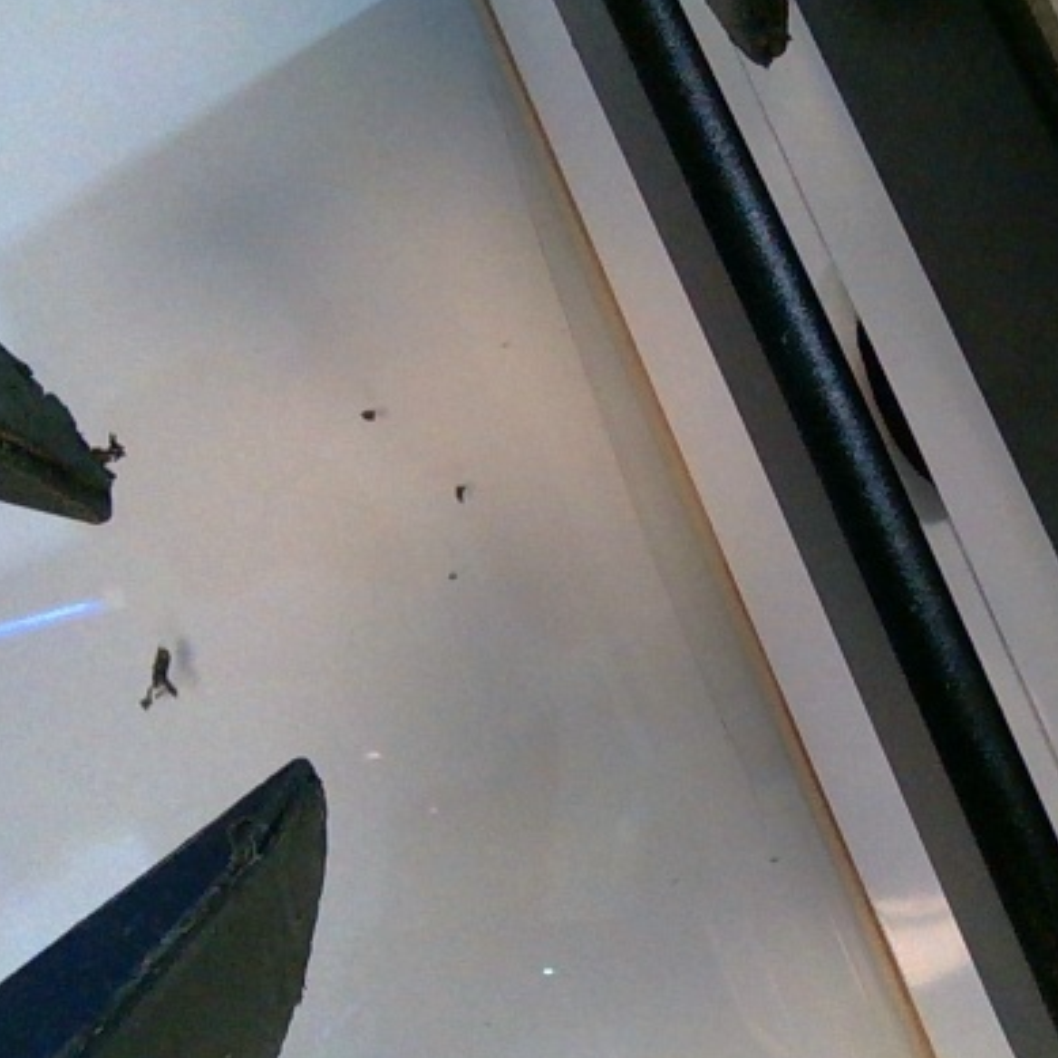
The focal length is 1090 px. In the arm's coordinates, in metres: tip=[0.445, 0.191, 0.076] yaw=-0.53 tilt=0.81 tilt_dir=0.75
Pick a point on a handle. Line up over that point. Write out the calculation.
Handle: pixel (858, 537)
Where the gripper would land: (507, 818)
Offset right in the image ≈ 0.003 m
Offset up in the image ≈ 0.021 m
Image right, in the arm's axes = (cos(yaw), sin(yaw)) = (cos(-0.53), sin(-0.53)) = (0.863, -0.506)
Image up, in the arm's axes = (-sin(yaw), cos(yaw)) = (0.506, 0.863)
Move = offset right × image right + offset up × image up = 0.003 × (0.863, -0.506) + 0.021 × (0.506, 0.863) = (0.013, 0.017) m
New position = tip + move = (0.445, 0.191) + (0.013, 0.017) = (0.458, 0.208) m
Distance to move = √(0.013² + 0.017²) = 0.021 m
Lined up already (within 0.02 m)? 0.021 ≥ 0.02, so no
